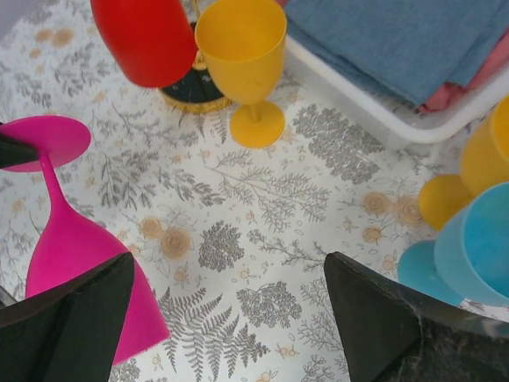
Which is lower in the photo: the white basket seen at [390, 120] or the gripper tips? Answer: the gripper tips
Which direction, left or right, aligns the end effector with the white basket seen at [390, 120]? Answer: right
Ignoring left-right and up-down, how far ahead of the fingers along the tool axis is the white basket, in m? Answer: roughly 0.197 metres
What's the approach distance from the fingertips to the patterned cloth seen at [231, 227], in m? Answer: roughly 0.183 metres
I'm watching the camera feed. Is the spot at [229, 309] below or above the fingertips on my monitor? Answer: below
